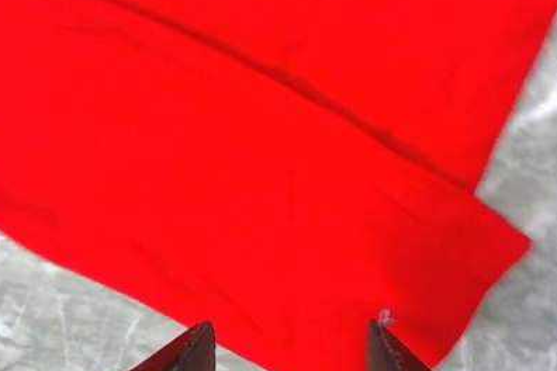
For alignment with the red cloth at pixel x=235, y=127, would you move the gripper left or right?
left
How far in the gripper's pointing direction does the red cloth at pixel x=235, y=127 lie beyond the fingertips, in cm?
8.7
